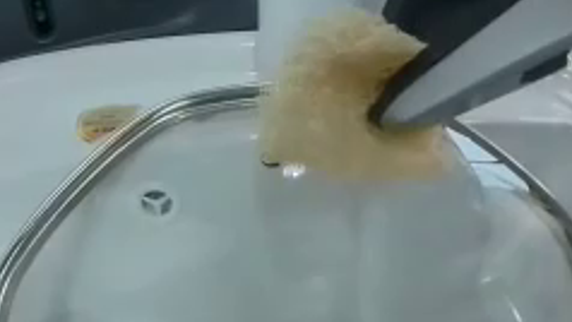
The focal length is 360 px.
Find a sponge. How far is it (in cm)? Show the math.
Pixel: (332, 94)
Edge pixels: (348, 11), (358, 181)
Apparent size = √((358 - 348)² + (181 - 11)²) = 170 px
True size ≈ 6.4 cm
Depth = focal length × true size / apparent size = 360 × 6.4 / 170 = 13.6 cm
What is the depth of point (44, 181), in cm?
16.7
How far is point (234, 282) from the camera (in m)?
0.237
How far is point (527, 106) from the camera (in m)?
0.233
